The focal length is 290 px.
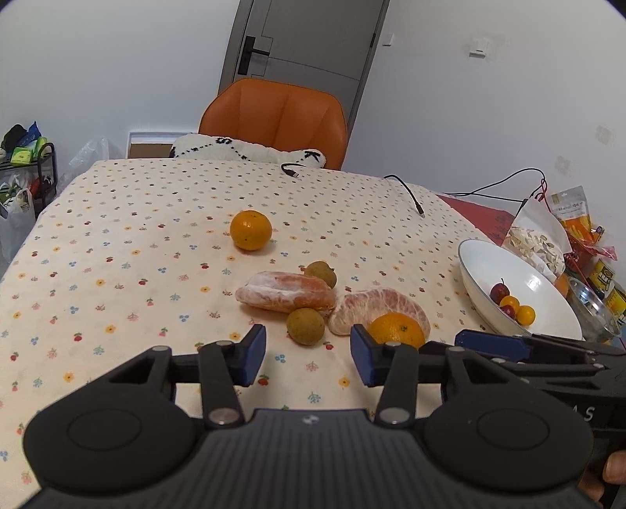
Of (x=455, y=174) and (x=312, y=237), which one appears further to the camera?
(x=455, y=174)

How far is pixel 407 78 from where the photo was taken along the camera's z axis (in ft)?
4.137

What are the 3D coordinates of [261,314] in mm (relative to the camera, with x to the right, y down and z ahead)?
(-36, 39, 210)

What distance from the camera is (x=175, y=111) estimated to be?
1.332m

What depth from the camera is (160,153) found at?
133.7cm

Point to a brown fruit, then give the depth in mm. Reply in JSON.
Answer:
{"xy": [305, 326], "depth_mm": 187}

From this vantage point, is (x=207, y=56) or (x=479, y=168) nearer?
(x=479, y=168)

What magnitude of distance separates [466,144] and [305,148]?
685 mm

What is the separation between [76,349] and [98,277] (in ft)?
0.240

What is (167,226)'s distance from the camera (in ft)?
0.890

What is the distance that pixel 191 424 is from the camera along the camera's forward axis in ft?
0.177

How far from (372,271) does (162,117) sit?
1.576 metres

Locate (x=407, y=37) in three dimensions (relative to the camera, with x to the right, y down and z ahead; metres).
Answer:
(0.544, -1.251, 1.197)

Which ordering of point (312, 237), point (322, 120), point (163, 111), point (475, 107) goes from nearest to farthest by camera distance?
point (312, 237) → point (322, 120) → point (475, 107) → point (163, 111)

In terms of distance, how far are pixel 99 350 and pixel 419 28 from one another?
177.5 centimetres

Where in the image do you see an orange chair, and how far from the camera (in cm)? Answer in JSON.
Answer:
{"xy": [274, 117], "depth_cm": 87.3}

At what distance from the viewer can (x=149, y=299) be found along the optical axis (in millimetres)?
191

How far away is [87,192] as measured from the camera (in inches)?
11.39

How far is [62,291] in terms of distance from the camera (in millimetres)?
164

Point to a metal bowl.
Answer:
(590, 309)
